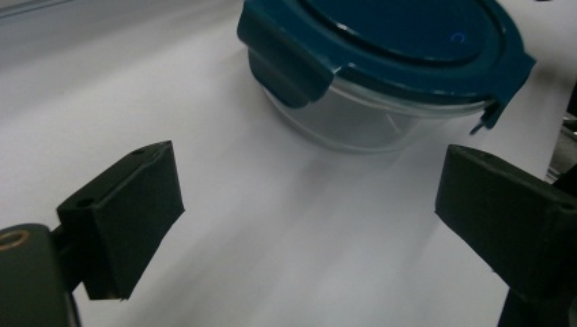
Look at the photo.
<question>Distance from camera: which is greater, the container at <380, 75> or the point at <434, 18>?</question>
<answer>the point at <434, 18></answer>
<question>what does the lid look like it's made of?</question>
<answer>plastic</answer>
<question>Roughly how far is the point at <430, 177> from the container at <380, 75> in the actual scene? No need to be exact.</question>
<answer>98 millimetres</answer>
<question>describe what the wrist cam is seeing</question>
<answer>A clear round container with a dark teal clip-on lid sits on a plain white surface near the top of the view. Two black gripper fingers come in from the left and right edges, with empty surface between them. Some darker clutter is partly visible past the surface at the far right.</answer>
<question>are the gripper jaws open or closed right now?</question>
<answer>open, nothing between the tips</answer>
